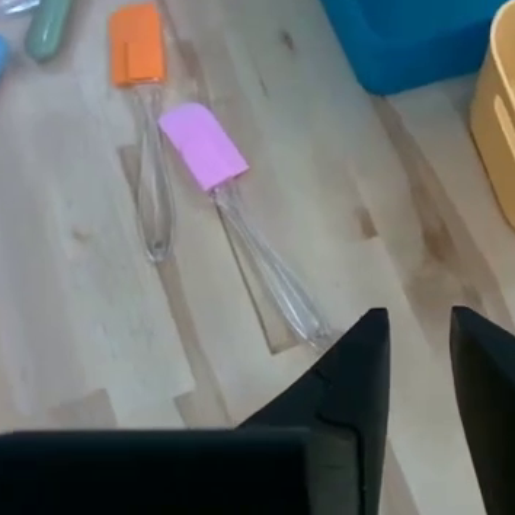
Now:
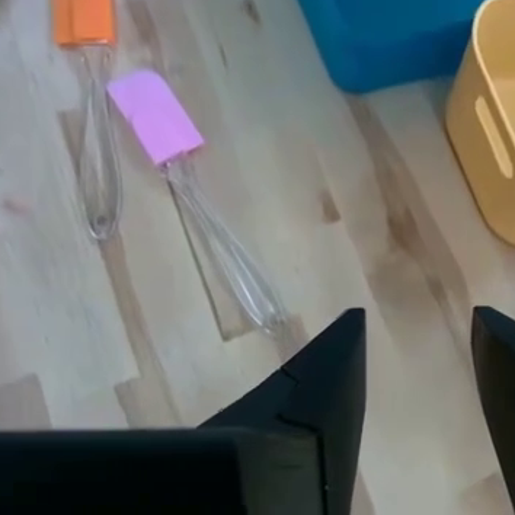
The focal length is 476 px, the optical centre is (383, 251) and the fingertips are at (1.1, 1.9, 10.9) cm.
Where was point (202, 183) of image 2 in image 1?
[248, 205]
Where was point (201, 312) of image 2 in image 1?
[250, 327]
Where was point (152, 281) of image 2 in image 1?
[204, 299]
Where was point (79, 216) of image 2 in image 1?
[138, 241]
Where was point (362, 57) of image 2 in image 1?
[389, 60]
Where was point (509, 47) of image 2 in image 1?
out of view
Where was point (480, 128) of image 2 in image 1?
[502, 133]
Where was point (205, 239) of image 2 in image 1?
[252, 258]
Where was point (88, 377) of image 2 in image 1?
[150, 389]
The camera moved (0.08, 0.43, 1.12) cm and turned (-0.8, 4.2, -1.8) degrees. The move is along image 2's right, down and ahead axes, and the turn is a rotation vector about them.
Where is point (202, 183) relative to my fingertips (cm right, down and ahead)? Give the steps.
In image 1: (248, 205)
Lens distortion: small
Corrected for the turn = (248, 205) rotated by (0.8, -4.2, 1.8) degrees = (211, 192)
Shift in x = 211 - 202 = 9 px, too small to triangulate
Depth ~ 27.4 cm
Right of the camera = (x - centre x) * depth / focal length = (202 - 383) * 27.4 / 476 = -10.4 cm
Down from the camera = (y - centre y) * depth / focal length = (183 - 251) * 27.4 / 476 = -3.9 cm
From the fingertips = (right, down, depth) - fingertips = (-10.4, -3.9, 27.4) - (1.1, 1.9, 10.9) = (-11.5, -5.8, 16.5) cm
If I closed now, would that point be between the fingertips? no
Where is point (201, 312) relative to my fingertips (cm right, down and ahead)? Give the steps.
In image 1: (250, 327)
Lens distortion: small
Corrected for the turn = (250, 327) rotated by (0.8, -4.2, 1.8) degrees = (210, 317)
Shift in x = 210 - 201 = 9 px, too small to triangulate
Depth ~ 25.8 cm
Right of the camera = (x - centre x) * depth / focal length = (201 - 383) * 25.8 / 476 = -9.9 cm
Down from the camera = (y - centre y) * depth / focal length = (312 - 251) * 25.8 / 476 = 3.3 cm
From the fingertips = (right, down, depth) - fingertips = (-9.9, 3.3, 25.8) - (1.1, 1.9, 10.9) = (-11.0, 1.4, 14.9) cm
If I closed now, would that point be between the fingertips? no
